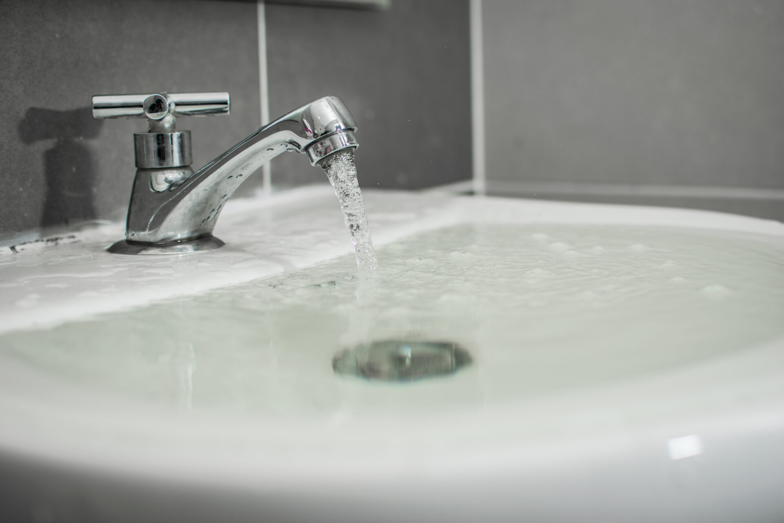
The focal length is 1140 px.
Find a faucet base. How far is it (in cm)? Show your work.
Pixel: (165, 247)
Opposite edges: (108, 250), (225, 244)
Apparent size = √((225 − 108)² + (250 − 244)²) = 117 px
Actual size ≈ 6.1 cm
Depth = focal length × actual size / apparent size = 1140 × 6.1 / 117 = 59.4 cm
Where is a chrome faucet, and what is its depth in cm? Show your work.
Pixel: (208, 189)
Opposite edges: (132, 191), (346, 111)
Apparent size = √((346 − 132)² + (191 − 111)²) = 228 px
Actual size ≈ 11.8 cm
Depth = focal length × actual size / apparent size = 1140 × 11.8 / 228 = 59.0 cm
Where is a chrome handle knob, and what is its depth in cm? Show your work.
Pixel: (158, 105)
Opposite edges: (92, 106), (229, 102)
Apparent size = √((229 − 92)² + (106 − 102)²) = 137 px
Actual size ≈ 7.0 cm
Depth = focal length × actual size / apparent size = 1140 × 7.0 / 137 = 58.2 cm
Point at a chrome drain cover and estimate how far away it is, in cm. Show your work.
Pixel: (402, 360)
Opposite edges: (332, 363), (470, 357)
Apparent size = √((470 − 332)² + (363 − 357)²) = 138 px
Actual size ≈ 5.2 cm
Depth = focal length × actual size / apparent size = 1140 × 5.2 / 138 = 43.0 cm
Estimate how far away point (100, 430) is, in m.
0.375
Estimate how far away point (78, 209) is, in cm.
64.8
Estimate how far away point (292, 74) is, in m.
0.815
